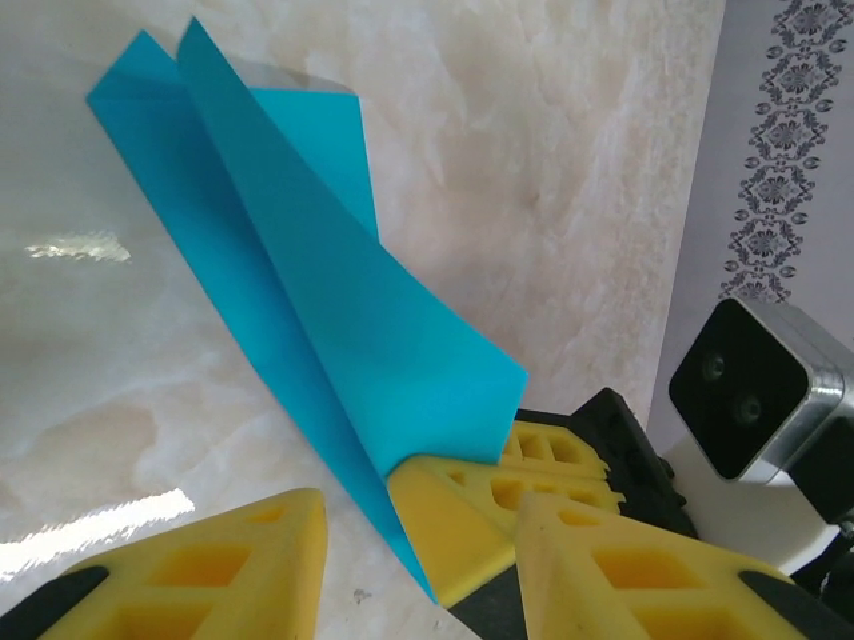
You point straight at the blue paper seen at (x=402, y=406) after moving 0.5 centimetres to the left and 0.1 centimetres up.
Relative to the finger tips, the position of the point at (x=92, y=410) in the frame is higher.
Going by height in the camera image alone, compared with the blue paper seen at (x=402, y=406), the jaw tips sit lower.
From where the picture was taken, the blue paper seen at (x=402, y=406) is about 12.4 centimetres away.
